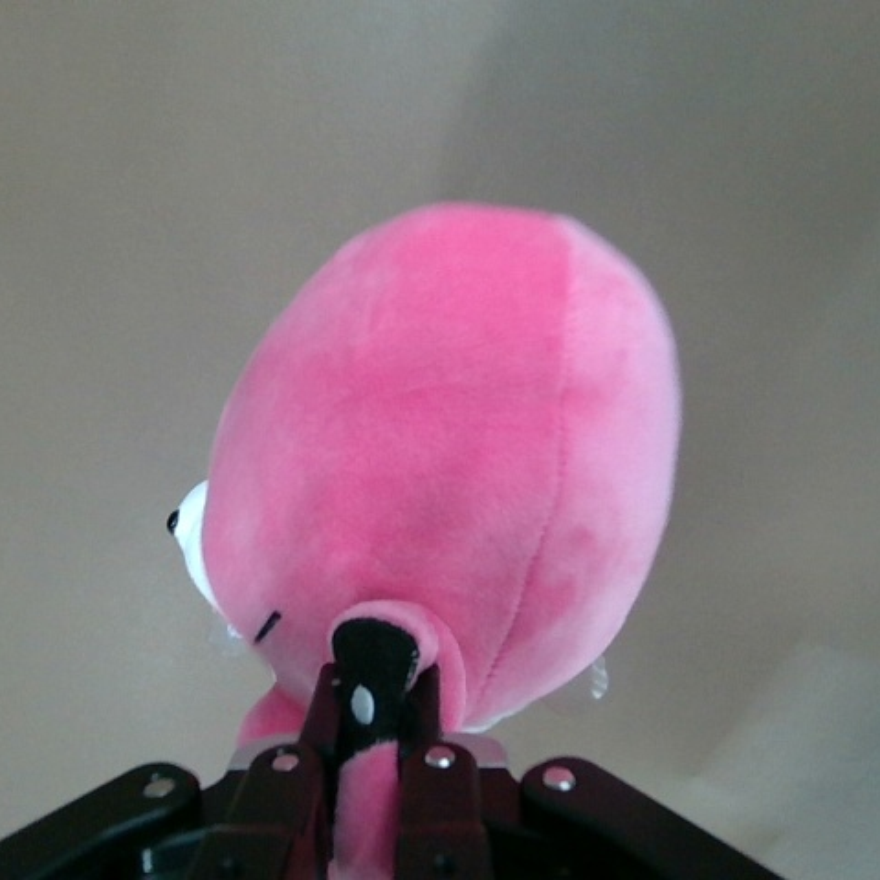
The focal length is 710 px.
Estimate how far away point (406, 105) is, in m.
0.444
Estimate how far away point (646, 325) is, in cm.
17.5
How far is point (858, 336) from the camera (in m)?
0.491
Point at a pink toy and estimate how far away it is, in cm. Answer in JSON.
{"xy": [435, 486], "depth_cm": 15.6}
